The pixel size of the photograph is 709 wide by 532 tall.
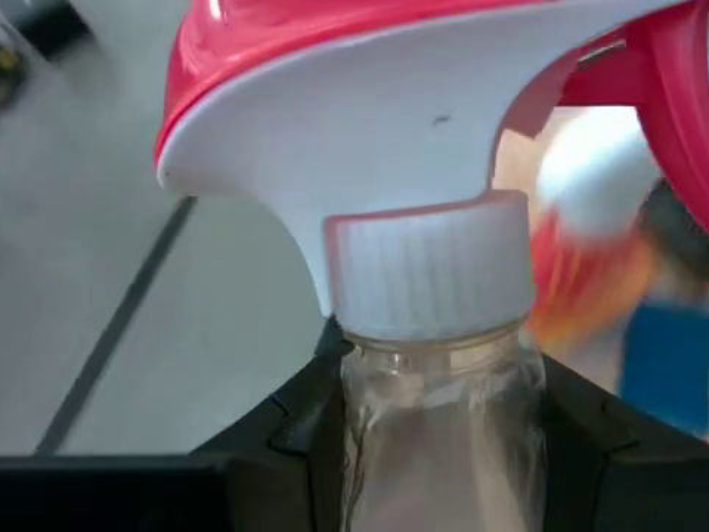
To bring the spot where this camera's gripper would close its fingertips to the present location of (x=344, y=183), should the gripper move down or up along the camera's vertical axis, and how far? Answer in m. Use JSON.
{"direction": "up", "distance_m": 0.033}

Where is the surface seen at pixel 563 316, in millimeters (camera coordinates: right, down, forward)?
(114, 28, 254)

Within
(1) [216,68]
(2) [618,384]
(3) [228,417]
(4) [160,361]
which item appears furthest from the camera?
(4) [160,361]

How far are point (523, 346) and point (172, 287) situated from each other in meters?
1.706

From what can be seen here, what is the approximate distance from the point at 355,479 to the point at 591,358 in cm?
34.4

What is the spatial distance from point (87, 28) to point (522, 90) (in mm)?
3095

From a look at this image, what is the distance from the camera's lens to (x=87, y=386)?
61.16 inches

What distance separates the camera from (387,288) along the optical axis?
0.076 metres

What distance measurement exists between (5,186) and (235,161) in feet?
8.427

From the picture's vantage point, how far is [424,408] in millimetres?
75

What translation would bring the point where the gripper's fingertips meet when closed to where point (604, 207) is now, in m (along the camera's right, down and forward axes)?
(0.094, -0.046, 0.097)

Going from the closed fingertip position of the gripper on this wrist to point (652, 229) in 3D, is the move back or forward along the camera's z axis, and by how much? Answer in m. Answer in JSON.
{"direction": "forward", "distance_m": 0.274}

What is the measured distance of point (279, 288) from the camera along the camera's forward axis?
5.066 ft

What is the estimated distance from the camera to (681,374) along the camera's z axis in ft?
1.127

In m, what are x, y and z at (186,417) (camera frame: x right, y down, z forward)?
(-0.488, 0.443, 1.417)

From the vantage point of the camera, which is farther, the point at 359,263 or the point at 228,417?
the point at 228,417

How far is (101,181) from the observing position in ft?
6.595

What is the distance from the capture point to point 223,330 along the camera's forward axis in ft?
5.002

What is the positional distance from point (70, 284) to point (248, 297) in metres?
0.724

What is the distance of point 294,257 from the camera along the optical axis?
158.7cm

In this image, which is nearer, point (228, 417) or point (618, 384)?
point (618, 384)

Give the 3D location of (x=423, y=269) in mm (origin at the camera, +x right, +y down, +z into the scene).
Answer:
(11, 1, 74)

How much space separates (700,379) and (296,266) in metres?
1.311

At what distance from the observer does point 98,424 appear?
147.8cm

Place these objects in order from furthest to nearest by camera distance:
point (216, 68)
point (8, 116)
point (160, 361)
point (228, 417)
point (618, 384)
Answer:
point (8, 116)
point (160, 361)
point (228, 417)
point (618, 384)
point (216, 68)

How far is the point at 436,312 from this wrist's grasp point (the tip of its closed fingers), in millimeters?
37

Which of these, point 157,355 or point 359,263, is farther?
point 157,355
